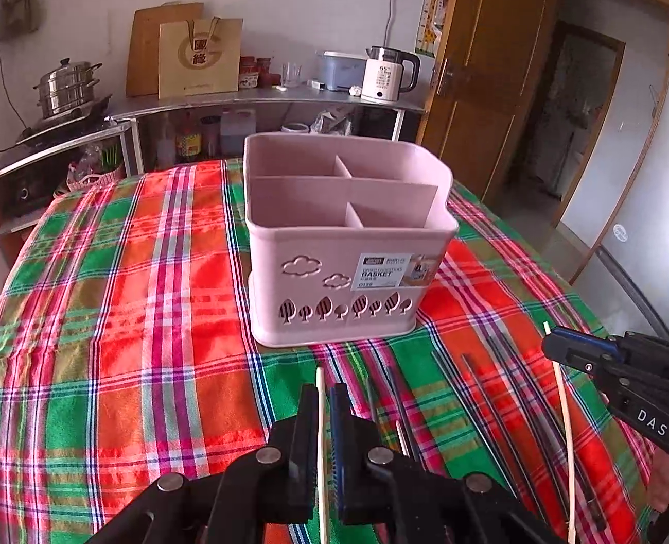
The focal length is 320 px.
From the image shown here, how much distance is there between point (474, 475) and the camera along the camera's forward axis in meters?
0.063

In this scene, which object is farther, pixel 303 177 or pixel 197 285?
pixel 197 285

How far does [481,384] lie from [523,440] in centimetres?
6.5

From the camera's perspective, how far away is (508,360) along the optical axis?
26.8 cm

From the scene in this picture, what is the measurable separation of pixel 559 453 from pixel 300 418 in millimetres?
261

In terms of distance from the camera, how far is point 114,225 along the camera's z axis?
339 millimetres

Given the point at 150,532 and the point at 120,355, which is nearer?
the point at 150,532

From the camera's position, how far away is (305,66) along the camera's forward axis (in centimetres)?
128.2

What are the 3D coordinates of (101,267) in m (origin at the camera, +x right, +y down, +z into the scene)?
(-0.253, -0.014, 0.278)

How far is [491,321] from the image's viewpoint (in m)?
0.301

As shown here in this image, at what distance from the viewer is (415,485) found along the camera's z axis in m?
0.062

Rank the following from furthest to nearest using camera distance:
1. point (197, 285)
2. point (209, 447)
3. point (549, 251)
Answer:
point (549, 251), point (197, 285), point (209, 447)

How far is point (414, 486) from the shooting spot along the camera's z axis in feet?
0.203

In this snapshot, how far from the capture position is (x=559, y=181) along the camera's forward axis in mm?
3163

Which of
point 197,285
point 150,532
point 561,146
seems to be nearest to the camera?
point 150,532

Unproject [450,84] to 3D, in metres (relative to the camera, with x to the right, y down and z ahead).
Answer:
(0.499, -0.828, 1.133)

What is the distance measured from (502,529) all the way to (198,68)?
4.350ft

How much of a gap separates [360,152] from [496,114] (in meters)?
1.568

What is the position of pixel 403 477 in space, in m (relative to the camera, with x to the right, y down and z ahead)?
(0.018, 0.050, 0.065)

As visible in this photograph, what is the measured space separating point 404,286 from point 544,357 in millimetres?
188

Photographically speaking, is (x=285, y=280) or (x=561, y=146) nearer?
(x=285, y=280)

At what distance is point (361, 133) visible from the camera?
153.3 centimetres

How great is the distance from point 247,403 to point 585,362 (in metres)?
0.227
